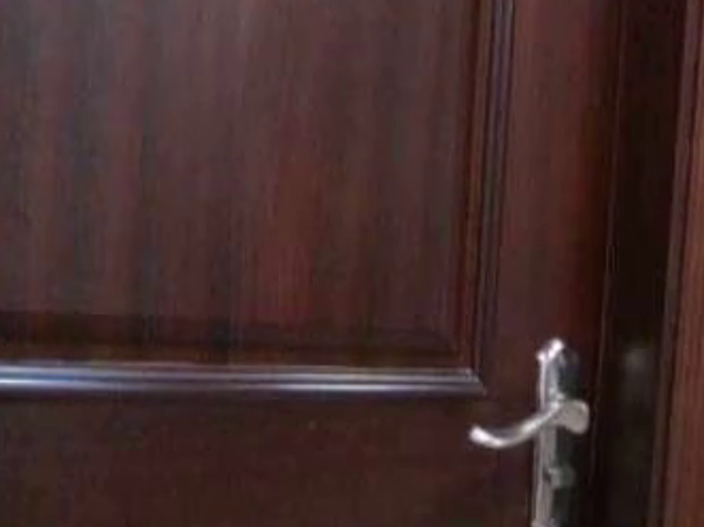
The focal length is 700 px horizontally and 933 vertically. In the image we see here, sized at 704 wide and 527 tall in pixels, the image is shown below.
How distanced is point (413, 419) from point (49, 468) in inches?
11.18

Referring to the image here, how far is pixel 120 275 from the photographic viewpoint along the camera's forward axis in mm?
571

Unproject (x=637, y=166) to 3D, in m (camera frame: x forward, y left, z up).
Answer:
(0.605, -0.260, 0.069)

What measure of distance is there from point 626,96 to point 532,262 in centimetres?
14.6

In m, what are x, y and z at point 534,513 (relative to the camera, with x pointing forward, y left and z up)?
(0.634, -0.175, -0.180)

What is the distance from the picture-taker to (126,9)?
0.567 meters

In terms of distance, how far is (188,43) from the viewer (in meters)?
0.575

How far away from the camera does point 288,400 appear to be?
596mm

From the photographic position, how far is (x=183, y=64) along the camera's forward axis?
22.65 inches

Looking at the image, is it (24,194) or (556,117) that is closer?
(24,194)

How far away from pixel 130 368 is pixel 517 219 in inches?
13.31

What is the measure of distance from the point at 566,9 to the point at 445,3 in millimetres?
117

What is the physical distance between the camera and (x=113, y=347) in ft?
1.877

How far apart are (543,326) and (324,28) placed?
0.906 feet

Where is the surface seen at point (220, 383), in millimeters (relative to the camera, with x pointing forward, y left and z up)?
(587, 103, -74)

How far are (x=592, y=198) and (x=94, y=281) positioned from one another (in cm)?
42.9

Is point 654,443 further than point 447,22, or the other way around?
point 447,22

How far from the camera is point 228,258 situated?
586 millimetres

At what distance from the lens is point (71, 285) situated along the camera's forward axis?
0.565m

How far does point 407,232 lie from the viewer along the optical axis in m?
0.613
